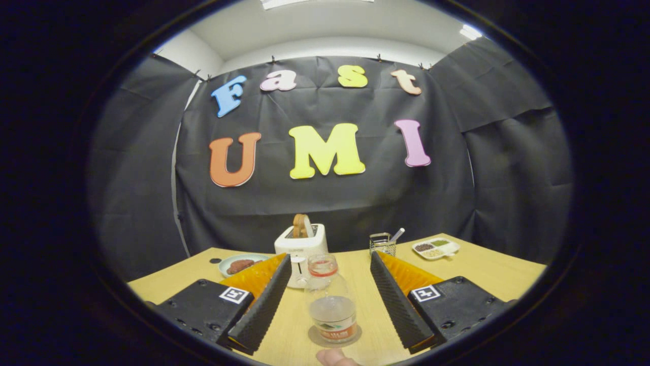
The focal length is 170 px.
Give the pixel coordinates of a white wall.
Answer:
(334, 49)

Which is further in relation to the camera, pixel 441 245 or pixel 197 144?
pixel 197 144

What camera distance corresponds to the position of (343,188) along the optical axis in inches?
28.56

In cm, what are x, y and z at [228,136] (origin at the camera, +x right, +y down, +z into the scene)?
(-55.3, -32.8, 74.7)

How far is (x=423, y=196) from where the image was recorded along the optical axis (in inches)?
28.93

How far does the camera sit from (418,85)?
31.29 inches

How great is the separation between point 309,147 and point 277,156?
0.16 m

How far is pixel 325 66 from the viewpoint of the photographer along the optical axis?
0.80 m

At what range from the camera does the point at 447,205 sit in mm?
736

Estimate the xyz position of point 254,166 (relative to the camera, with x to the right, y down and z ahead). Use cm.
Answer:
(-35.9, -12.3, 73.1)

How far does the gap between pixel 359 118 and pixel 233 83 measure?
3.071ft

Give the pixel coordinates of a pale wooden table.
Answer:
(488,271)

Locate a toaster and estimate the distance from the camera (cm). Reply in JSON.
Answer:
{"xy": [300, 244], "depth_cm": 37.7}

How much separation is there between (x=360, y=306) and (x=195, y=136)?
121.7 cm

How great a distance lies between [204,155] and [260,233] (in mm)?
598

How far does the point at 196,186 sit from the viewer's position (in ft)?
2.32

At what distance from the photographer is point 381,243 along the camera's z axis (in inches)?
19.26

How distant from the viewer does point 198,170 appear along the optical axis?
0.72 meters

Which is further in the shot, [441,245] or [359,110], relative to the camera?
[359,110]
